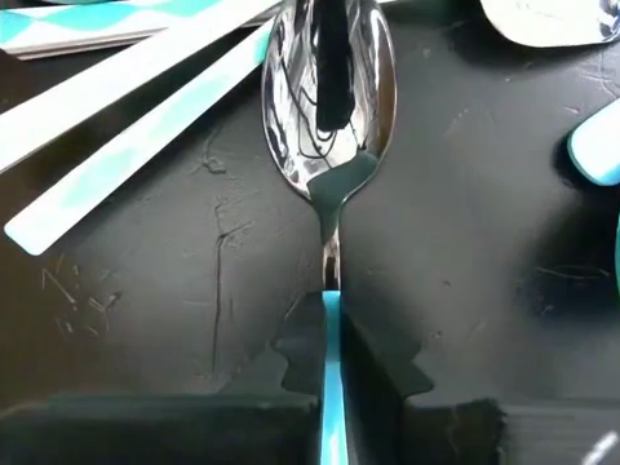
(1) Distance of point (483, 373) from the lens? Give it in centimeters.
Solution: About 9.8cm
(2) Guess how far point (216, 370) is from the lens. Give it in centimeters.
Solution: About 9.9cm
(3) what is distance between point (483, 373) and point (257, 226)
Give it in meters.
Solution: About 0.063m
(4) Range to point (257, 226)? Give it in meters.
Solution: About 0.100m
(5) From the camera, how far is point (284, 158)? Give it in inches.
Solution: About 3.9in
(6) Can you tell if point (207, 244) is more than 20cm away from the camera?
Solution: Nope
